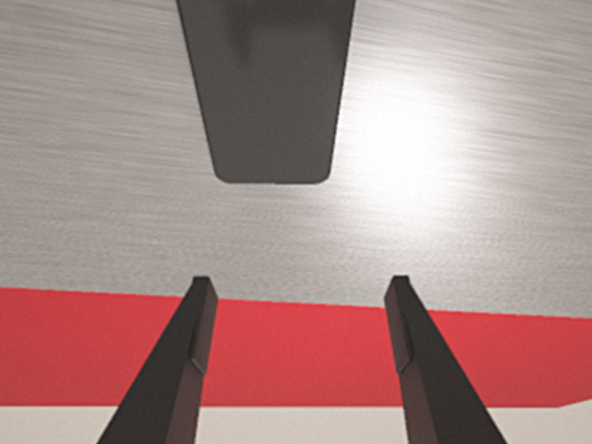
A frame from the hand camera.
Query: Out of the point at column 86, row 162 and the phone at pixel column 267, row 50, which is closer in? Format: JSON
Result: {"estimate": "phone at pixel column 267, row 50"}
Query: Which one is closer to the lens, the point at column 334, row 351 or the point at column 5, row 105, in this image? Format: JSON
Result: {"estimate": "point at column 5, row 105"}
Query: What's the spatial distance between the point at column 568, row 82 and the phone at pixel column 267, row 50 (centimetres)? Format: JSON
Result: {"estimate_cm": 15.6}
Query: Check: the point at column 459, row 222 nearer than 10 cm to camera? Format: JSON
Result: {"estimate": false}
